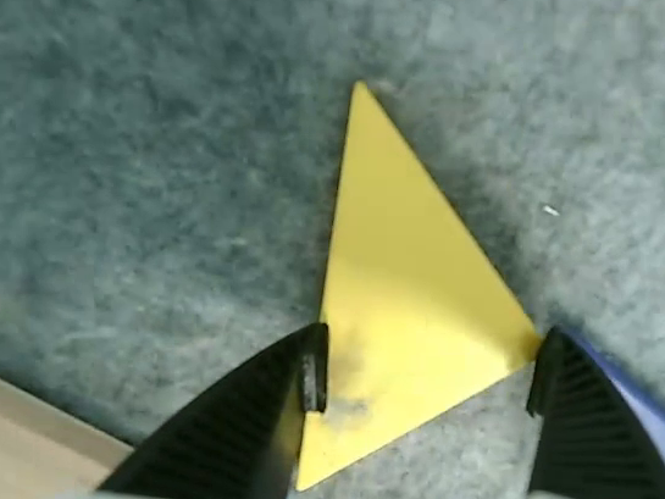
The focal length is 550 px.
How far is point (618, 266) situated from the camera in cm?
12.1

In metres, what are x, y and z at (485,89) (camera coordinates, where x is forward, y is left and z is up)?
(0.110, -0.031, 0.033)

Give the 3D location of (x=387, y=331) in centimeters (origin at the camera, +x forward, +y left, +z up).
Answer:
(11.6, -1.2, -1.7)

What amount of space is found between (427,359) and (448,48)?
6.4 cm

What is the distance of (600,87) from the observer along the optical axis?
10.9 cm

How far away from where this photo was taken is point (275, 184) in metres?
0.118

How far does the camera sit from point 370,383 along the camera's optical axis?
0.392 feet

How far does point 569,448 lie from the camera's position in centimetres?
8.6

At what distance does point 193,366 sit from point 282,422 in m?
0.043

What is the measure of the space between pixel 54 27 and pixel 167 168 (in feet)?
0.112

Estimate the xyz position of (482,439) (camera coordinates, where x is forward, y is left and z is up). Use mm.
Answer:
(137, -37, -47)

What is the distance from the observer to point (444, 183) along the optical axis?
117mm

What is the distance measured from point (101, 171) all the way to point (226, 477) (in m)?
0.070

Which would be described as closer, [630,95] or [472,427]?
[630,95]

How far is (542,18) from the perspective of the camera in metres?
0.106

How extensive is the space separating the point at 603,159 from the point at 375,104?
0.050 metres

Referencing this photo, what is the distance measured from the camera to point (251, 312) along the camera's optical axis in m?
0.128

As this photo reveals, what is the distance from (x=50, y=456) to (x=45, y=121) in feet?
0.268

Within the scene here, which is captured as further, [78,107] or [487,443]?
[487,443]

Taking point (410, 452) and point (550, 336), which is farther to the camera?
point (410, 452)

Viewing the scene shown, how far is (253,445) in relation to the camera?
89 millimetres
